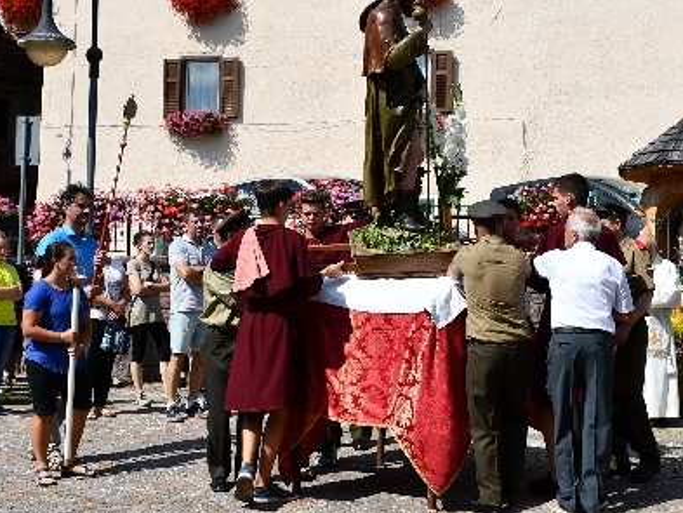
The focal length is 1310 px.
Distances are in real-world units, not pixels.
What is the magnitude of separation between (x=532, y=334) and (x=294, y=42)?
19607mm

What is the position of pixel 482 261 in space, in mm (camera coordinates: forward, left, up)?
(7975, -862, -32)

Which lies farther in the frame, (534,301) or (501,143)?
(501,143)

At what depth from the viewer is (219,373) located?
881cm

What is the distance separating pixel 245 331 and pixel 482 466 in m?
1.73

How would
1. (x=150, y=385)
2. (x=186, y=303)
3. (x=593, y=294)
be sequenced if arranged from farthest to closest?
1. (x=150, y=385)
2. (x=186, y=303)
3. (x=593, y=294)

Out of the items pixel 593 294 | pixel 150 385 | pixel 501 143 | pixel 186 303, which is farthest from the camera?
pixel 501 143

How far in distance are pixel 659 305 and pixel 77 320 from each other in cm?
508

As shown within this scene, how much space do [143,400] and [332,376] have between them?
5247 millimetres

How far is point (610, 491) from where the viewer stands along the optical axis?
8.50 metres

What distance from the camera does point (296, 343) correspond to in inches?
332

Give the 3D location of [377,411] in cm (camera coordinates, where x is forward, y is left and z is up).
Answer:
(828, -23, -98)

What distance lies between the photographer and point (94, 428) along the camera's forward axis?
38.1ft

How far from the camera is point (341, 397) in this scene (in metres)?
8.46

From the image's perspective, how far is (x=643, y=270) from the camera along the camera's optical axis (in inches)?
359

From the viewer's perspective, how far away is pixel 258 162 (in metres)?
27.4

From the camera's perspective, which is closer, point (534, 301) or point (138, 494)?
point (138, 494)

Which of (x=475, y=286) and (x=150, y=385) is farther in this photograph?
(x=150, y=385)

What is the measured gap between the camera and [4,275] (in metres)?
11.8

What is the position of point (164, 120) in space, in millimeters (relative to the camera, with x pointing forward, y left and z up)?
(27959, 3754, 2879)

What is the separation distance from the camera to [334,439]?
31.9 ft

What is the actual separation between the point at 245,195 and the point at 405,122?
11255 mm

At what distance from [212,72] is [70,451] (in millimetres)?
19485
